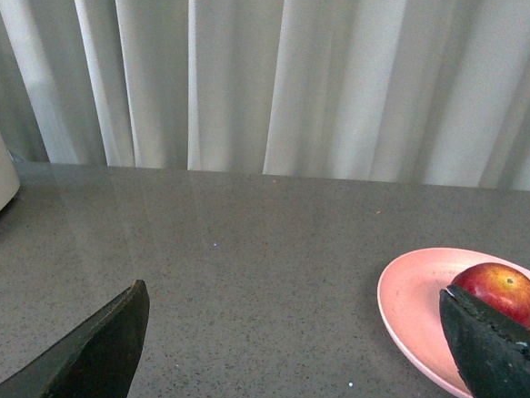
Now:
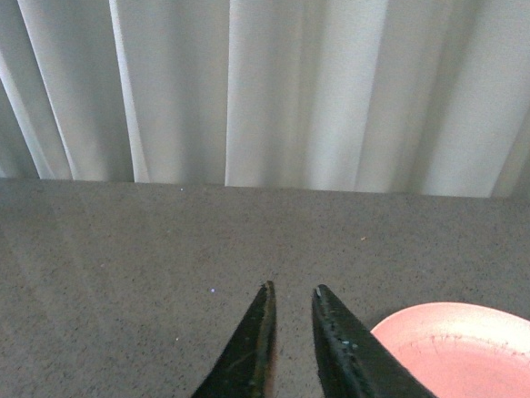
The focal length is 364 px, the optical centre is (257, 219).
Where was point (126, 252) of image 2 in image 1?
[193, 218]
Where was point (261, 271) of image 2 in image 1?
[301, 232]
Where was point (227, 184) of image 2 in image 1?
[265, 173]
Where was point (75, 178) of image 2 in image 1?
[137, 165]
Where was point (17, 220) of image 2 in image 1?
[98, 195]
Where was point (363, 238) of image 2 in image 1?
[378, 212]
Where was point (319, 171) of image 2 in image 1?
[341, 163]
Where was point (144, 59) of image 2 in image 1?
[209, 70]
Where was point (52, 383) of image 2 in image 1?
[162, 295]
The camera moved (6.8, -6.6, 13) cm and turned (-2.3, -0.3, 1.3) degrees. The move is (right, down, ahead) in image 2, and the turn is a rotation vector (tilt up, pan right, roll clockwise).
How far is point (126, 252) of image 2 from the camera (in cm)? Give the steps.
Same point in image 1: (193, 218)
Lens distortion: small
Corrected for the turn = (193, 218) rotated by (2.3, 0.3, -1.3) degrees = (195, 205)
Disparity in x = 195 - 126 = 69 px
Pixels from centre = 195 - 257 = -62 px
Depth = (focal length * move right - pixels from centre * move ahead) / disparity = (364 * 6.8 - (-62) * 13) / 69 = (2475.2 - (-806)) / 69 = 3281.2 / 69 = 47.6 cm
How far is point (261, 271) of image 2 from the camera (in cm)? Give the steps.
Same point in image 1: (301, 232)
Lens distortion: small
Corrected for the turn = (301, 232) rotated by (2.3, 0.3, -1.3) degrees = (303, 216)
Disparity in y = 216 - 271 = -55 px
Pixels from centre = 216 - 219 = -3 px
Depth = (focal length * move down - pixels from centre * move ahead) / disparity = (364 * (-6.6) - (-3) * 13) / (-55) = (-2402.4 - (-39)) / (-55) = -2363.4 / (-55) = 43.0 cm
